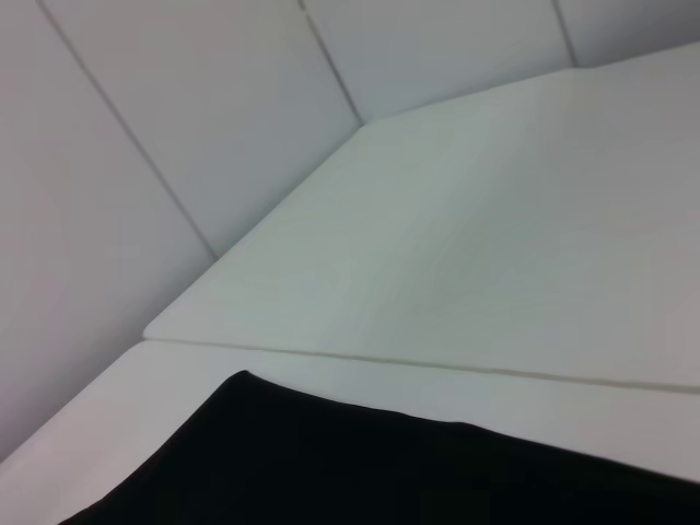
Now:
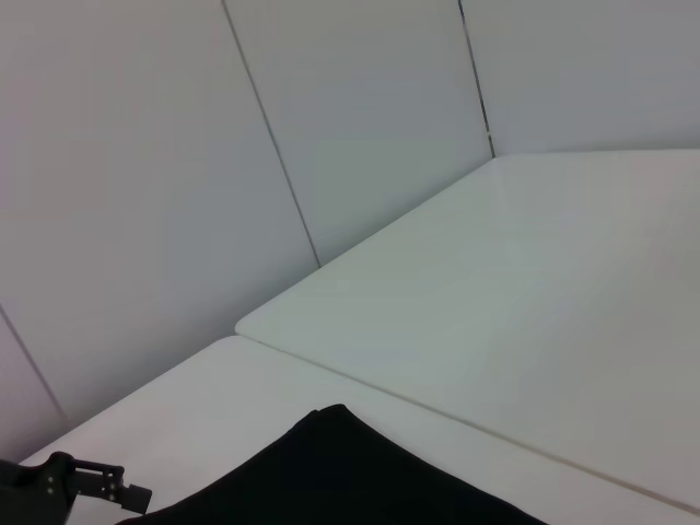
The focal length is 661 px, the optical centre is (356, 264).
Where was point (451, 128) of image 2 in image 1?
[315, 106]
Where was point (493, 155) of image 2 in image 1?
[361, 124]
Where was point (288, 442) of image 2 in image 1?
[202, 416]
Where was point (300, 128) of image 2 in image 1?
[165, 131]
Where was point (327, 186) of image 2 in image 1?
[206, 182]
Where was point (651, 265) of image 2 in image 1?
[498, 188]
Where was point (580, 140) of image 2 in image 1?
[433, 94]
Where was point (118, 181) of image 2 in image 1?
out of view
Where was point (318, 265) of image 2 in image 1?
[215, 258]
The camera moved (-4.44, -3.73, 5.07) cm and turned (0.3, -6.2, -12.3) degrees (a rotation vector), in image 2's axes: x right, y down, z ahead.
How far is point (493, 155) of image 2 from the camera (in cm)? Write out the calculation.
In image 1: (361, 124)
Lens distortion: small
Without the rotation = (361, 124) rotated by (-0.3, 6.2, 12.3) degrees = (462, 138)
Parallax in x = 462 − 493 = -31 px
Pixels from centre = 462 − 356 = 106 px
Depth = (focal length × move right − pixels from centre × move ahead) / parallax = (661 × (-4.44) − 106 × 5.07) / (-31) = (-2934.84 − 537.42) / (-31) = -3472.26 / (-31) = 112.0 cm
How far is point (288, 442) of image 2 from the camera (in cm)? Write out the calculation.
In image 1: (202, 416)
Lens distortion: small
Without the rotation = (202, 416) rotated by (-0.3, 6.2, 12.3) degrees = (247, 388)
Parallax in y = 388 − 442 = -54 px
Pixels from centre = 388 − 264 = 124 px
Depth = (focal length × move down − pixels from centre × move ahead) / parallax = (661 × (-3.73) − 124 × 5.07) / (-54) = (-2465.53 − 628.68) / (-54) = -3094.21 / (-54) = 57.3 cm
